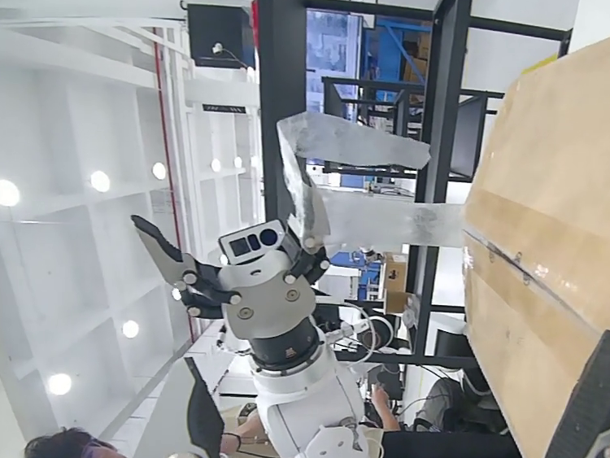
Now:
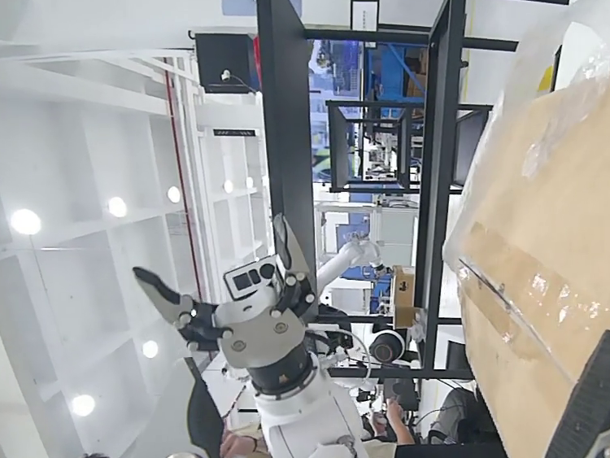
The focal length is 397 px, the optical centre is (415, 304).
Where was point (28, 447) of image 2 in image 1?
[2, 424]
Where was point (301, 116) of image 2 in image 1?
[297, 93]
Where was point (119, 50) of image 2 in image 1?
[107, 17]
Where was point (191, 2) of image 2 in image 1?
out of view
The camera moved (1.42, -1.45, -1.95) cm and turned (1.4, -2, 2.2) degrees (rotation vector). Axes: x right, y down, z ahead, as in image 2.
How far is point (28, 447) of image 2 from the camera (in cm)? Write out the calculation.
In image 1: (2, 424)
Lens distortion: too large to triangulate
Depth by eye ≈ 287.6 cm
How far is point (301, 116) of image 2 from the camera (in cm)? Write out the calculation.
In image 1: (297, 93)
Lens distortion: small
Corrected for the turn = (297, 93) rotated by (-1.4, 2, -2.2) degrees = (306, 112)
Parallax in x = 306 - 301 = 5 px, too small to triangulate
Depth by eye ≈ 92.7 cm
